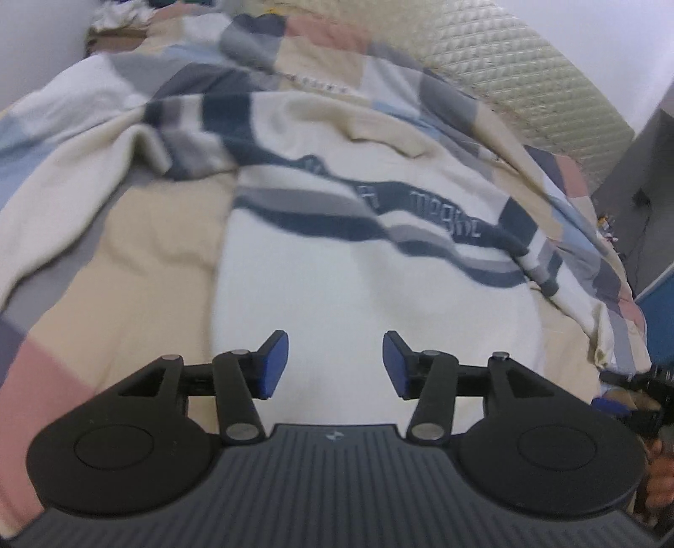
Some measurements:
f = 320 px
Q: What distance is the point at [414, 359] from the camera at (m)? Just the number.
A: 0.106
Q: What is the depth value of the sweater @ [371, 269] (m)? Just the number.
A: 0.337
Q: distance camera the point at [294, 12]
In m, please. Just the number.
A: 0.887
